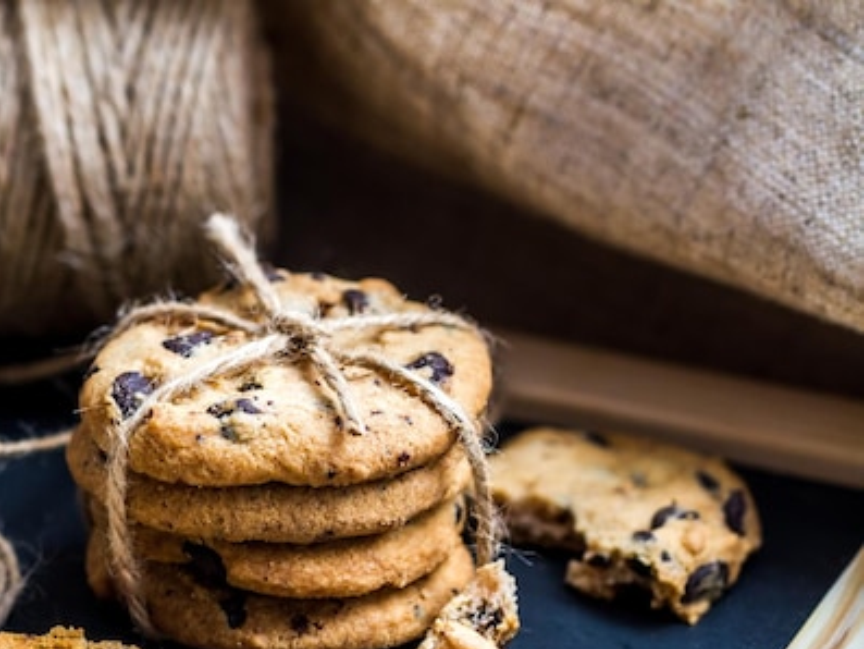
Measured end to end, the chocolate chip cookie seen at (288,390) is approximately 64 mm.
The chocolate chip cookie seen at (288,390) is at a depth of 429 mm.
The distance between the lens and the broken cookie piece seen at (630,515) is 462 mm.
